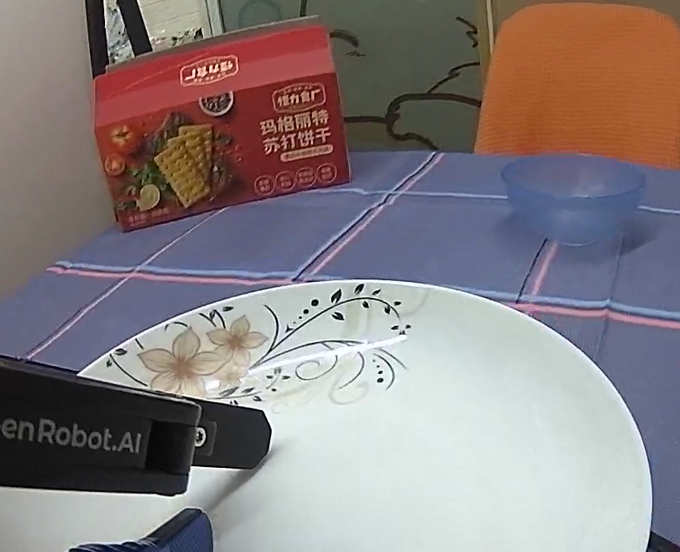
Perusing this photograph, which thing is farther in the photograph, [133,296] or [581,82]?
[581,82]

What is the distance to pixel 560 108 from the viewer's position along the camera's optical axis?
90.6 centimetres

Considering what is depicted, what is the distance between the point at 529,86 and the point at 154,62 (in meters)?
0.636

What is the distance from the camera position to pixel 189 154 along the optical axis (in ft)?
1.758

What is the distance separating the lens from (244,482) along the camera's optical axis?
0.548ft

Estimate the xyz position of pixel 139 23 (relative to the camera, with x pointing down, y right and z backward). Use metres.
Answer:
(-0.322, -0.255, -0.678)

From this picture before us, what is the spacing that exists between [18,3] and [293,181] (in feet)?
1.423

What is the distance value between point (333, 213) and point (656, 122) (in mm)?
606

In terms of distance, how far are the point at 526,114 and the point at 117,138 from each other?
0.673 meters

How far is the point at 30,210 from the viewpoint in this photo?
688 mm

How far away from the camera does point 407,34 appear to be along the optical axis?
1520mm

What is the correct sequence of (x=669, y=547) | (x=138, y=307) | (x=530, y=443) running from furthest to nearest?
(x=138, y=307)
(x=530, y=443)
(x=669, y=547)

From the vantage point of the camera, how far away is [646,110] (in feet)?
2.684

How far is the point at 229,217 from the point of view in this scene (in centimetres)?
53.4

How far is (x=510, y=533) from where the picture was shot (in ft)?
0.422

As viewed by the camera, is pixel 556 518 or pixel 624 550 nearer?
pixel 624 550

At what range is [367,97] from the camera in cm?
166.2

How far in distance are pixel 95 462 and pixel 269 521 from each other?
0.059 metres

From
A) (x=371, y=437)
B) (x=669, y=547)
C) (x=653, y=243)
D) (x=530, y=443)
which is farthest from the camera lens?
(x=653, y=243)

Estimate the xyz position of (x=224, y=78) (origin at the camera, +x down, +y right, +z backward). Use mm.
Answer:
(-182, -108, -522)

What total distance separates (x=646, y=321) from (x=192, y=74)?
43.6 cm

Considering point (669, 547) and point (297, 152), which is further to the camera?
point (297, 152)

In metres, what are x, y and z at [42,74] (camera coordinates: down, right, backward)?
(-0.265, -0.378, -0.661)
